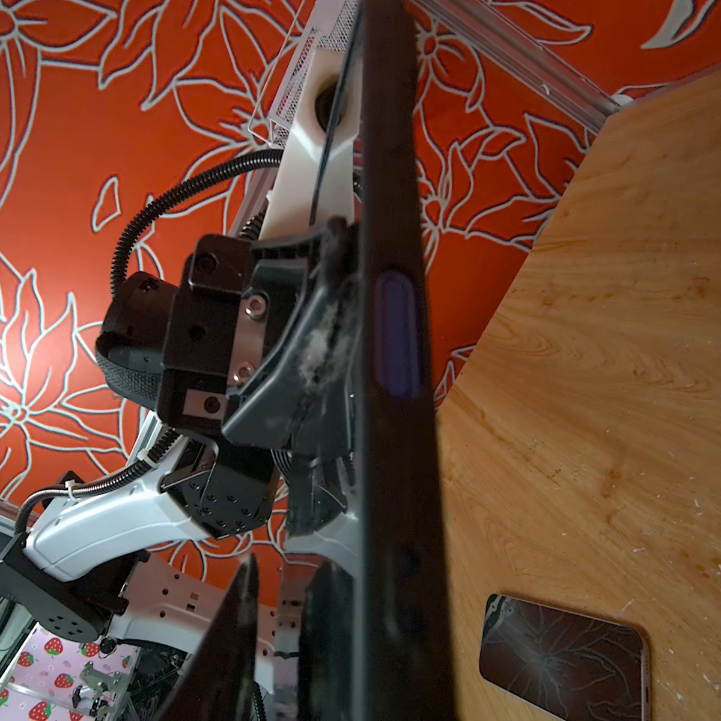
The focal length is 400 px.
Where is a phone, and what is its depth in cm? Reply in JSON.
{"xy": [572, 662], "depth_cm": 31.7}
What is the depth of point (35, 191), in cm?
62.8
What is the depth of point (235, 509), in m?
0.245
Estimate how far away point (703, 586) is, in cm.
27.0
